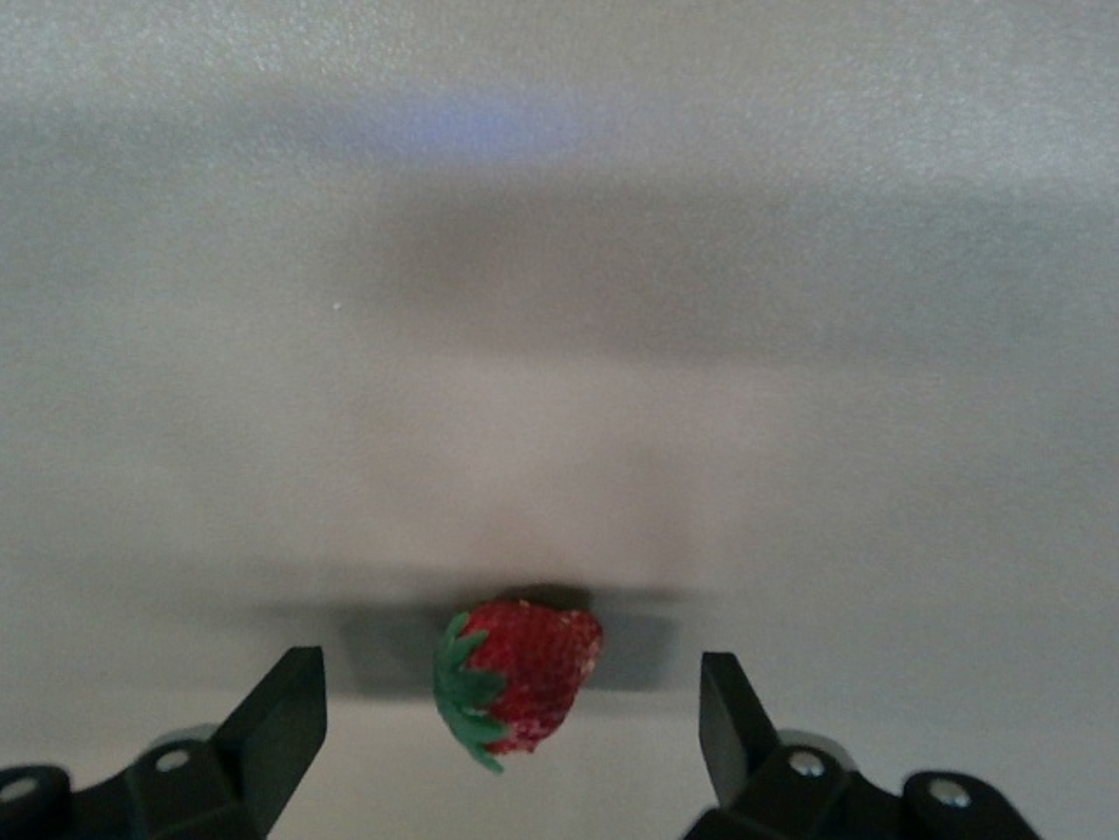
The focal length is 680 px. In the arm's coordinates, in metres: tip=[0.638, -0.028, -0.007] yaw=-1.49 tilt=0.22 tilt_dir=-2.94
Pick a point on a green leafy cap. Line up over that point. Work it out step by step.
Green leafy cap: pixel (462, 688)
Where the gripper would land: (519, 669)
Offset right in the picture ≈ -0.010 m
Offset up in the picture ≈ 0.019 m, ignoring height (the point only appears below the landing spot because of the viewpoint)
Picture right, in the arm's axes = (cos(yaw), sin(yaw)) = (cos(-1.49), sin(-1.49)) = (0.081, -0.997)
Picture up, in the arm's axes = (-sin(yaw), cos(yaw)) = (0.997, 0.081)
Move = offset right · picture right + offset up · picture up = -0.010 · (0.081, -0.997) + 0.019 · (0.997, 0.081) = (0.018, 0.012) m
New position = tip + move = (0.638, -0.028) + (0.018, 0.012) = (0.656, -0.016) m
Length of the move = √(0.018² + 0.012²) = 0.022 m
Already lined up (within 0.02 m)? 0.022 ≥ 0.02, so no
